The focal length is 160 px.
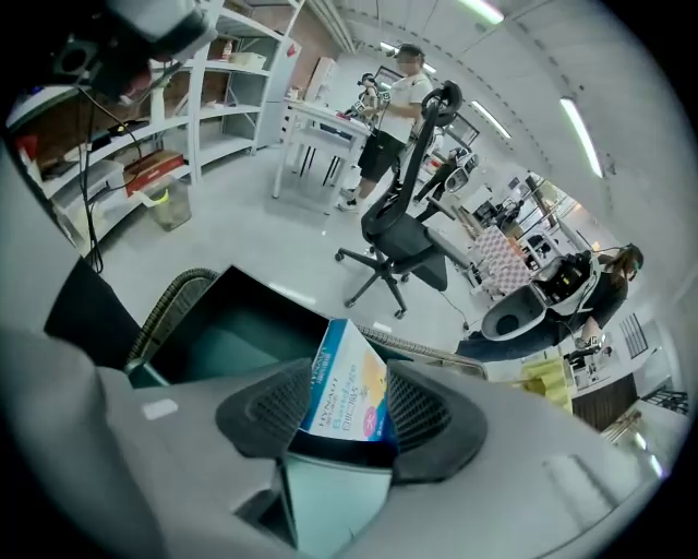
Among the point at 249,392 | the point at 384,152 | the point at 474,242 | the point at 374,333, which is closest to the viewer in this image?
the point at 249,392

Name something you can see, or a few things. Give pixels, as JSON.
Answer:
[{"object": "dark teal container", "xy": [235, 329]}]

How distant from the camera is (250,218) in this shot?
1088 millimetres

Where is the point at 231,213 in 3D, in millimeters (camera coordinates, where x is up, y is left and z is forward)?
(498, 881, 1040)

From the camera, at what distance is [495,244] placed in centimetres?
170.3

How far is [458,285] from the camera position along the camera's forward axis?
1.812 meters

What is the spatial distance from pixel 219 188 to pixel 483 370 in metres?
1.950

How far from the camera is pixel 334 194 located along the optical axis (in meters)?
1.332

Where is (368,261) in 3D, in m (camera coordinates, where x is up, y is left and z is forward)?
(0.125, -0.138, 1.143)

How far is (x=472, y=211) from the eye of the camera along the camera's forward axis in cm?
437.2

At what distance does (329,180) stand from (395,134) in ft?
3.314

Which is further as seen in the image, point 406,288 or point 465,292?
point 465,292

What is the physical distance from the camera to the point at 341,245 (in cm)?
132.4

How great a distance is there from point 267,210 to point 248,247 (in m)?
0.432

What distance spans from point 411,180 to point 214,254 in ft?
3.685

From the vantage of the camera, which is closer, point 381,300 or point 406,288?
point 381,300

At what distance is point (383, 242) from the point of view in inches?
30.00

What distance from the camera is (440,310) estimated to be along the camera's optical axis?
4.584 feet
